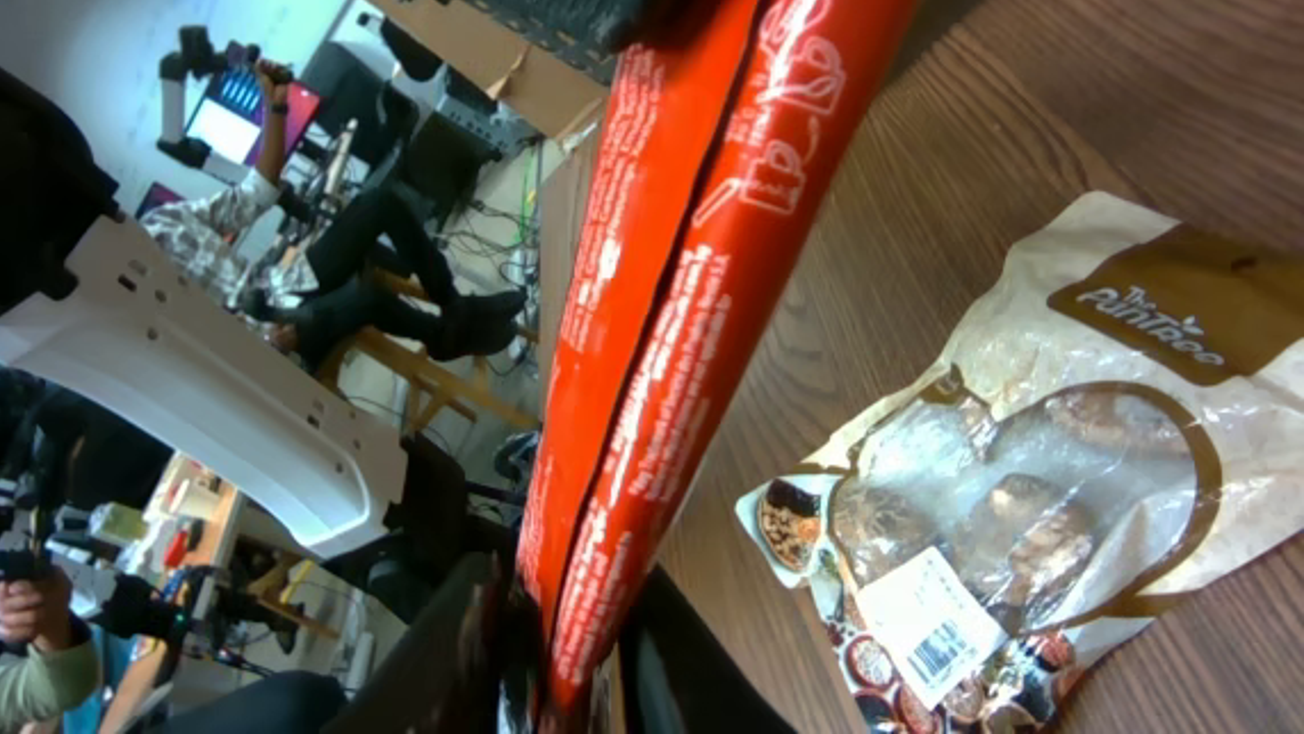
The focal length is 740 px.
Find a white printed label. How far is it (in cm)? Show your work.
Pixel: (931, 623)
Endpoints: (889, 654), (968, 592)
Apparent size = √((968 - 889)² + (654 - 592)²) = 100 px
Actual size ≈ 3.7 cm
Distance from the camera = focal length × actual size / apparent size = 740 × 3.7 / 100 = 27.4 cm
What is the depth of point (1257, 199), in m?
0.280
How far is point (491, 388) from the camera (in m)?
2.283
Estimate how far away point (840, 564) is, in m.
0.311
